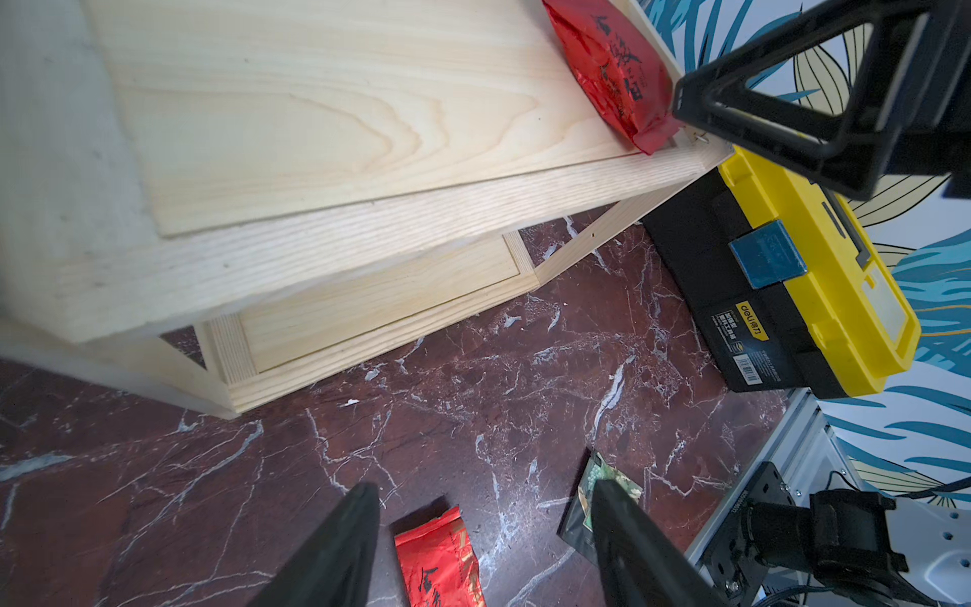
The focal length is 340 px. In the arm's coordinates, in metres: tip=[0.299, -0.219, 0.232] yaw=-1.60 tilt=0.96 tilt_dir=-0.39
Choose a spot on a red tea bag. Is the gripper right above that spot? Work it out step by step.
Red tea bag: pixel (622, 77)
Where the gripper would land: (362, 469)
Offset right in the picture: about 0.069 m
Offset up in the picture: about 0.178 m
Picture right, in the arm's axes = (cos(yaw), sin(yaw)) = (cos(-1.60), sin(-1.60)) = (-0.029, -1.000)
Picture up, in the arm's axes = (-sin(yaw), cos(yaw)) = (1.000, -0.029)
Move = offset right * picture right + offset up * picture up = 0.069 * (-0.029, -1.000) + 0.178 * (1.000, -0.029) = (0.176, -0.074) m
Target = tip + move = (0.299, -0.219) + (0.176, -0.074) = (0.475, -0.293) m
Distance to move = sqrt(0.176^2 + (-0.074)^2) = 0.191 m
Lined up (within 0.02 m)? 0.191 >= 0.02, so no
